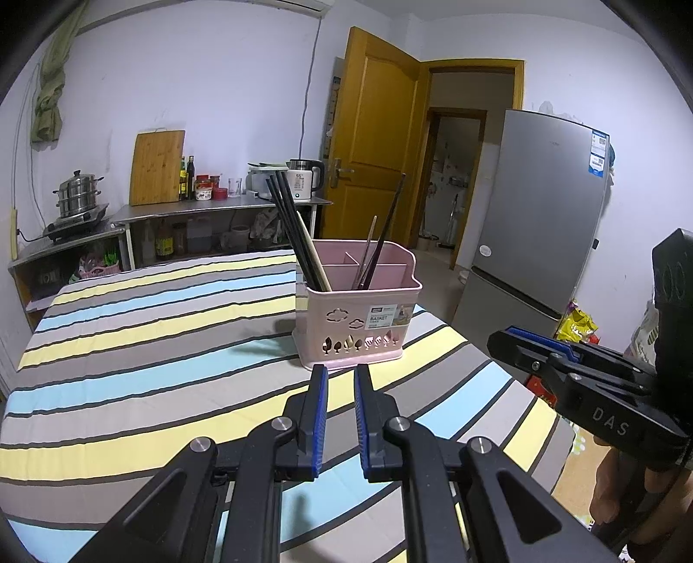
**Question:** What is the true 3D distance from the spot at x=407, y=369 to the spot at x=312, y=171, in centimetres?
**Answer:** 127.3 cm

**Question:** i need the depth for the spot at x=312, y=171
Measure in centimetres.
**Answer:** 130.6 cm

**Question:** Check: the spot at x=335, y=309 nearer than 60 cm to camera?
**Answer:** yes

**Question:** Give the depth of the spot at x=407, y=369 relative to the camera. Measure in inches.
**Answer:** 13.6 in

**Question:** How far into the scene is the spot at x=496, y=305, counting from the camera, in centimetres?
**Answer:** 103.9 cm

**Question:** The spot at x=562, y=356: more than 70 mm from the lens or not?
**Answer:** yes

